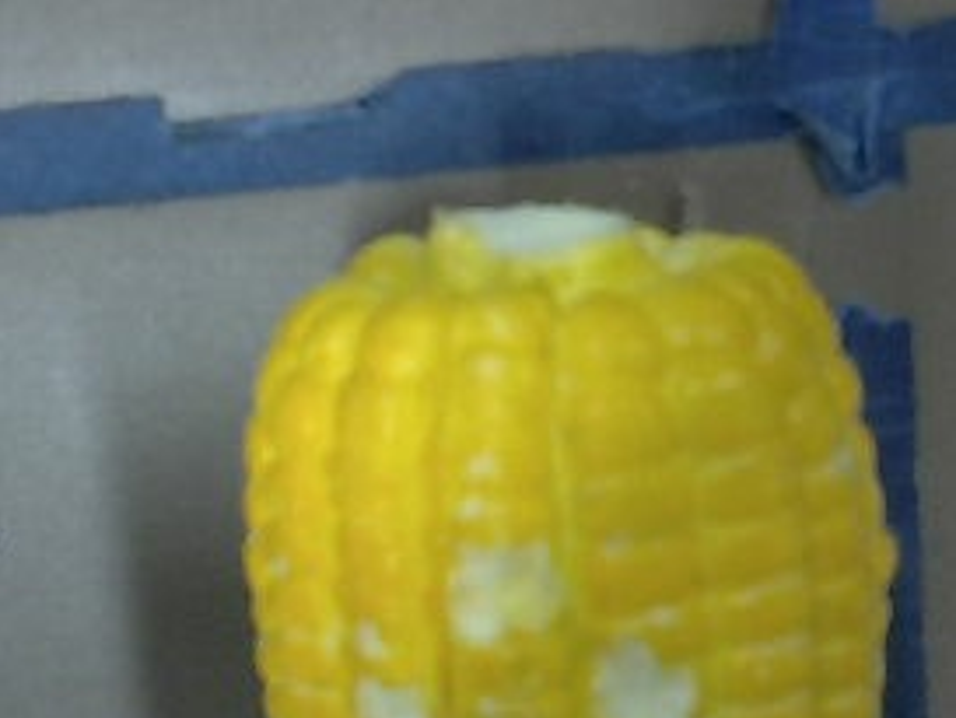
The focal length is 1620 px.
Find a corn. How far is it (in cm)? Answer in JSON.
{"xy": [572, 558], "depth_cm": 11.1}
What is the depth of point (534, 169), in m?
0.153
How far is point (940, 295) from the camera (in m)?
0.156
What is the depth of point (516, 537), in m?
0.111
